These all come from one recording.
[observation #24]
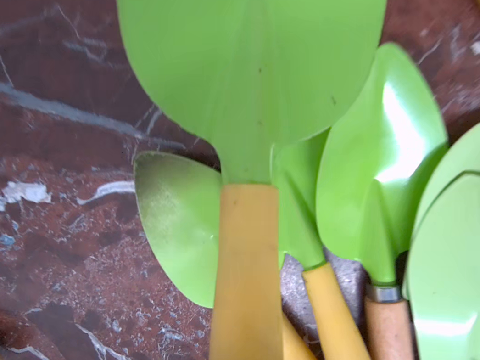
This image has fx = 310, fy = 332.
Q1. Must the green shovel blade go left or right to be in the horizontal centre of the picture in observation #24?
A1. Left

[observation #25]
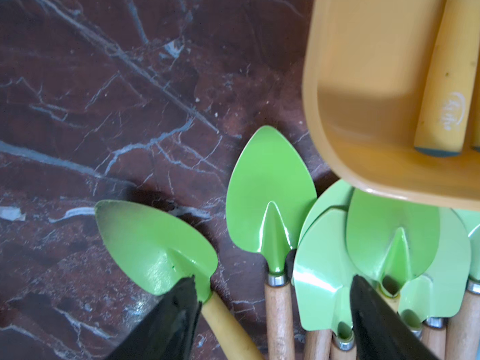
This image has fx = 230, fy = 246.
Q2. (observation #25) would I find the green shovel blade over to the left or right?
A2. Left

